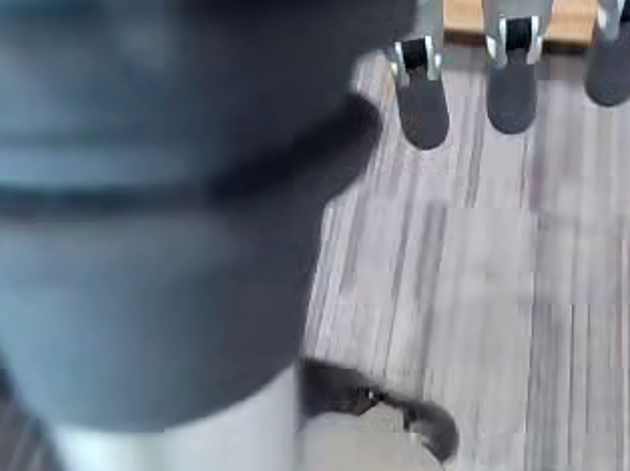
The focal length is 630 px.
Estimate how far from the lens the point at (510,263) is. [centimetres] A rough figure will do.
98 cm.
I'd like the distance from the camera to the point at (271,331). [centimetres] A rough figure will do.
13 cm.
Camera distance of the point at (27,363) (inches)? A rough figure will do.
5 in.
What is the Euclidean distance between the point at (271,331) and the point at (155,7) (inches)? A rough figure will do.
3 in.
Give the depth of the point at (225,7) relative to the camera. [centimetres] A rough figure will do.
9 cm.
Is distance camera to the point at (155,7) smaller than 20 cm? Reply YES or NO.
YES.
